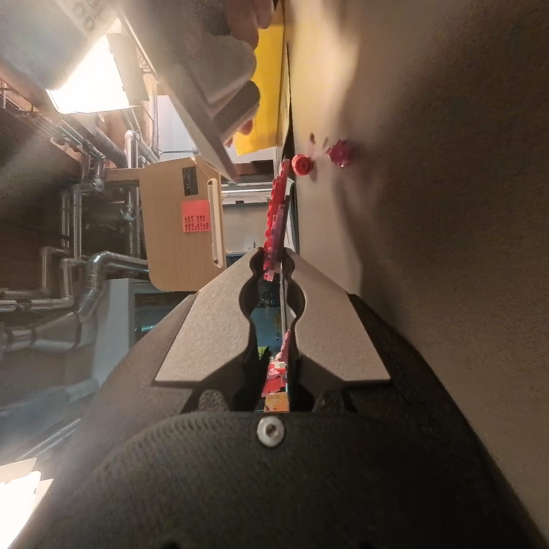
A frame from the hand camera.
> Guess how far point (501, 93) is from the lens.
[a] 0.045 m
[b] 0.097 m
[a] 0.045 m
> point (352, 404) further than 0.04 m from cam
[a] Yes
[b] No
[a] Yes
> closer one? point (496, 3) / point (118, 235)
[a] point (118, 235)
[b] point (496, 3)
[b] point (496, 3)
> Estimate how far from the lens point (427, 22) is.
[a] 0.062 m
[b] 0.034 m
[a] 0.062 m
> Is point (351, 79) set back farther from the camera than point (385, 37)?
[a] No
[b] Yes
[b] Yes
